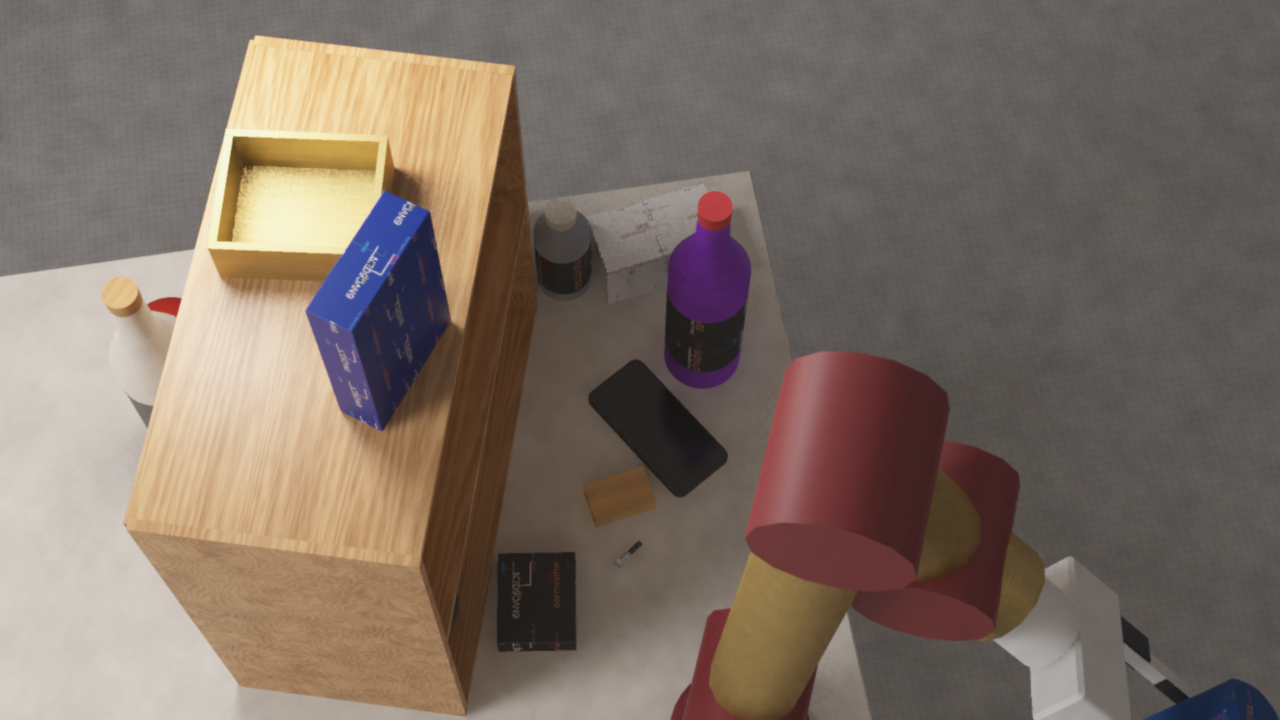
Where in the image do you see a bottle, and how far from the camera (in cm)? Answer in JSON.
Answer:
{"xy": [706, 298], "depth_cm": 167.8}

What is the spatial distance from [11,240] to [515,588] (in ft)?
4.759

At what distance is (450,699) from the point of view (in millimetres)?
1661

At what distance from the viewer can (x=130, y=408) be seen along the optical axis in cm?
183.9

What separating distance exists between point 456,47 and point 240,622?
1.646 metres

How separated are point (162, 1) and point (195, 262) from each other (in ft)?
5.731

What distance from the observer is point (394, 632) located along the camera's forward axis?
4.865ft

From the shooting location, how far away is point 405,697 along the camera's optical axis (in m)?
1.676

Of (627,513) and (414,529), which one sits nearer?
(414,529)

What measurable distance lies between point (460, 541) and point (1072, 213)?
63.20 inches

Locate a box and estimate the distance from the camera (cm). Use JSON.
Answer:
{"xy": [381, 310], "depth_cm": 124.3}

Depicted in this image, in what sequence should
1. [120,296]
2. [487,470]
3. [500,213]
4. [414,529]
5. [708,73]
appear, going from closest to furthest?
[414,529], [120,296], [500,213], [487,470], [708,73]

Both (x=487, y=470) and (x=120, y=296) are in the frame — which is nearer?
(x=120, y=296)

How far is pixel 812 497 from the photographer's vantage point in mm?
1016

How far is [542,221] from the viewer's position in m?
1.801

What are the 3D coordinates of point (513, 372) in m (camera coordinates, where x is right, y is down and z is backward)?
(-0.125, 0.012, -1.849)

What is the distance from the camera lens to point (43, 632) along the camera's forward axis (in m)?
1.743

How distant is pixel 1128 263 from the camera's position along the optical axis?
284.5 cm

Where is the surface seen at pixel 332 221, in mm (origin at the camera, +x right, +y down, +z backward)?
(-236, -106, -1432)
